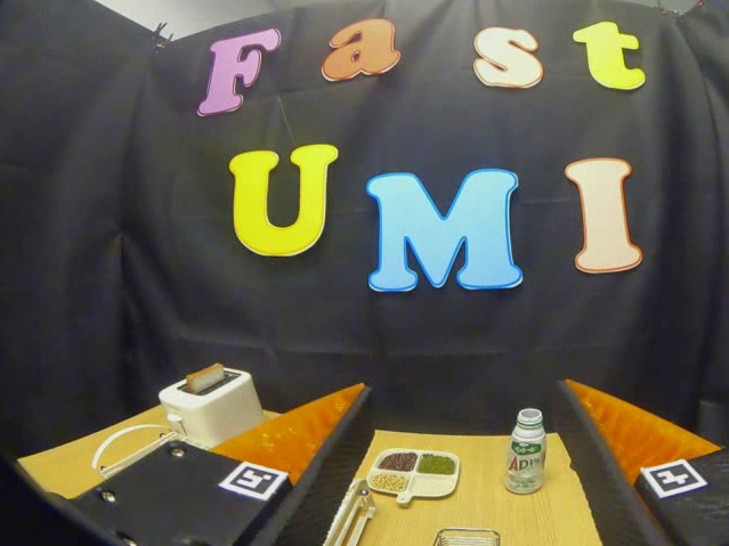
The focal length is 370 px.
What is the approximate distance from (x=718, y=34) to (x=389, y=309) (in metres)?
1.201

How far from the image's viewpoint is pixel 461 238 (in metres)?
0.779

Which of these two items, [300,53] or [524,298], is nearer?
[524,298]

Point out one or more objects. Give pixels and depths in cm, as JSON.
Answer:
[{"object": "toaster", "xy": [212, 404], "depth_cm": 62.9}, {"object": "divided dish", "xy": [413, 473], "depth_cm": 57.2}, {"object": "bottle", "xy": [526, 451], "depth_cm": 44.6}]

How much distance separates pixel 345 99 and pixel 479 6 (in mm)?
470

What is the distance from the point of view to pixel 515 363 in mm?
768

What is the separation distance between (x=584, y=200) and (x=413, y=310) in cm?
47.4

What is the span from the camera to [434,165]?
0.782 metres

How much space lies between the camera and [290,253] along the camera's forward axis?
0.890 m

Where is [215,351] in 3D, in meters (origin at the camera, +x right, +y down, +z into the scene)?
(-0.433, 0.253, 0.979)

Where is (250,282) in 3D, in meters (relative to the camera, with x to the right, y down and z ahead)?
(-0.294, 0.030, 0.926)

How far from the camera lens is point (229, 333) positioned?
0.960m

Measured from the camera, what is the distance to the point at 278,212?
0.890m

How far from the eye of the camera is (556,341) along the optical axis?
2.418 ft

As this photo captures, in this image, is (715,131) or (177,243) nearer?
(715,131)

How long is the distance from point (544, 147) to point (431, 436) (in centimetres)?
76.4

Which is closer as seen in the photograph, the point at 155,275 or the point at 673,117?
the point at 673,117

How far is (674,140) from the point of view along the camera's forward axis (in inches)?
23.67
